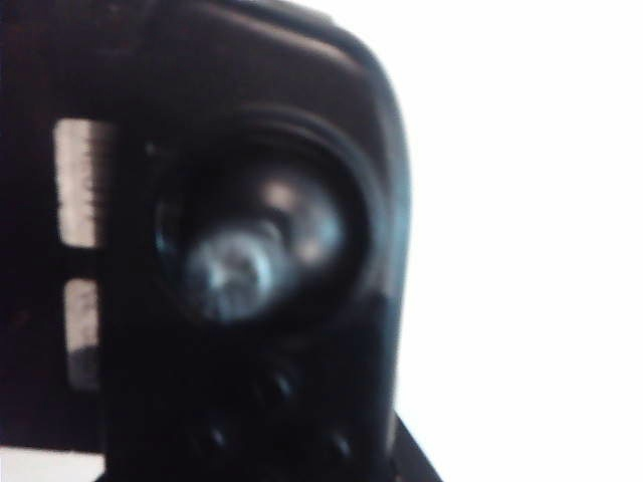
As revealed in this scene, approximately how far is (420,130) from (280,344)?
0.055m

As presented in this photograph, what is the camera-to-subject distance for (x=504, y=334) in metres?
0.107

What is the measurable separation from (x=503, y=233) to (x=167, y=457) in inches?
3.08

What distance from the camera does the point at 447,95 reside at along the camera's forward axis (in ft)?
0.307

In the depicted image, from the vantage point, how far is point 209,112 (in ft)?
0.213

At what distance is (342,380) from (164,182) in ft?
0.124

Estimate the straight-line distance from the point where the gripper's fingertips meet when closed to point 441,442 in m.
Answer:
0.045

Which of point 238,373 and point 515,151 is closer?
point 238,373

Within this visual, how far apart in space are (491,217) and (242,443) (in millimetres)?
68

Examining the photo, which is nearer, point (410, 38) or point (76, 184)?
point (76, 184)

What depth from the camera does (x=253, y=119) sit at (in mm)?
65

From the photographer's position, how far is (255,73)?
64 millimetres

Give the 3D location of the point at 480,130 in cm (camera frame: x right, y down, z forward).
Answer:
(3.2, -2.3, 9.5)

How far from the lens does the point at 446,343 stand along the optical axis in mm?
109

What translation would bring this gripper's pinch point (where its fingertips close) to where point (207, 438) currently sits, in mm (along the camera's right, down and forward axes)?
(-9, -7, -27)

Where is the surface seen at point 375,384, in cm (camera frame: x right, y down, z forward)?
(0.7, 2.1, 6.7)

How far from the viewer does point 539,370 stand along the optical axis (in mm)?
109

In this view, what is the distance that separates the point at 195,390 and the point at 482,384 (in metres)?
0.073

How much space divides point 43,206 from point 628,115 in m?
0.109

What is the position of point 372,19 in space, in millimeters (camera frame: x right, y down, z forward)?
(9, -44, 91)

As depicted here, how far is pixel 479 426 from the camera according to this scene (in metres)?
0.114

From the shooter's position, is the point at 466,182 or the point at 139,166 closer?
the point at 139,166

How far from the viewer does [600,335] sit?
0.344 feet

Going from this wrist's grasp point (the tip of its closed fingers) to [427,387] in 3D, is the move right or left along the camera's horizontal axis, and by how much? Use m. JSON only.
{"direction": "right", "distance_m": 0.033}
